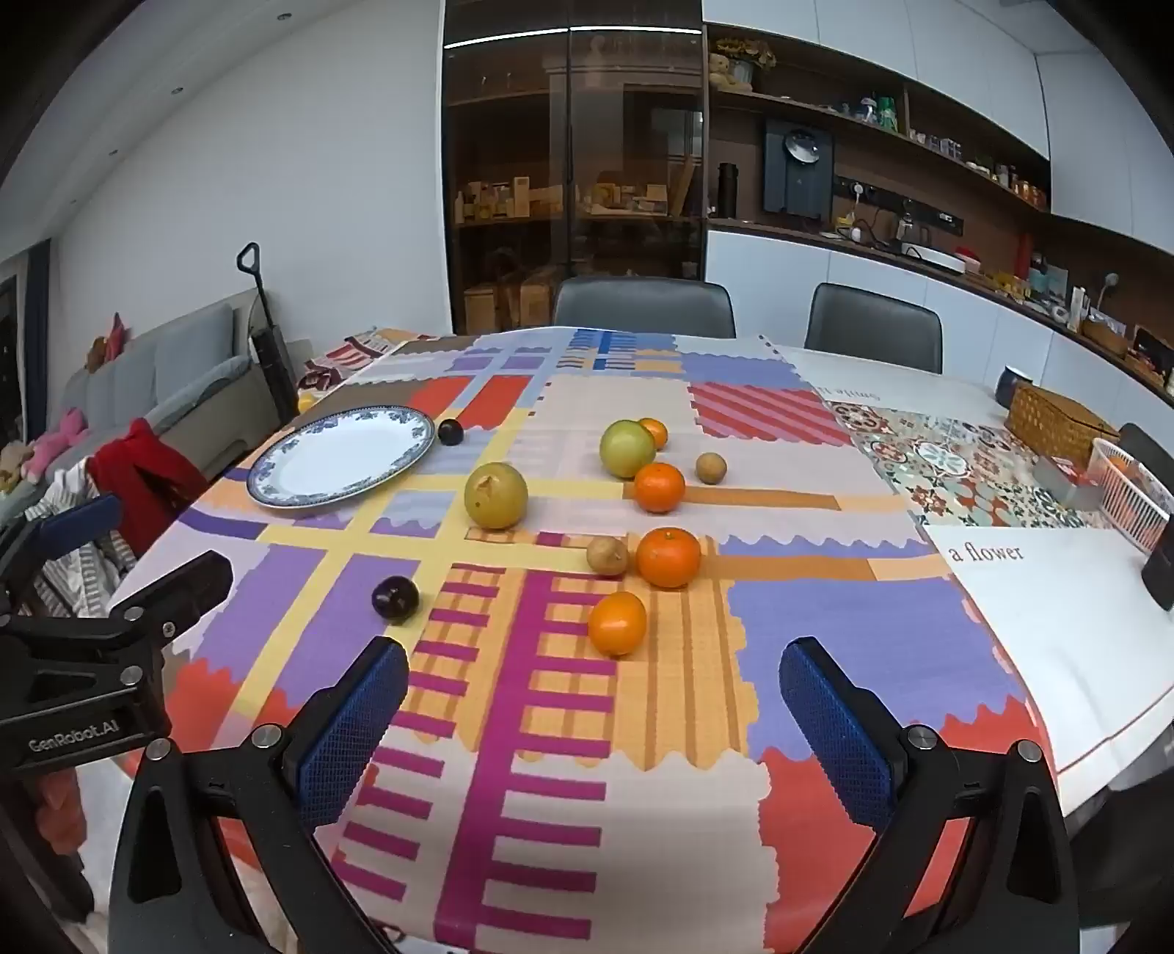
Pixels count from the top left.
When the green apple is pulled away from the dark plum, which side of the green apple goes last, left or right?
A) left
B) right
A

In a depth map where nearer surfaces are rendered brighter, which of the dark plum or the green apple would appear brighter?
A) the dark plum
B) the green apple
A

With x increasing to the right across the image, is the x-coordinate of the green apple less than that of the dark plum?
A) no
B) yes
A

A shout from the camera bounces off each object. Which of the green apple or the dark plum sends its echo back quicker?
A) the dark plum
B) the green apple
A

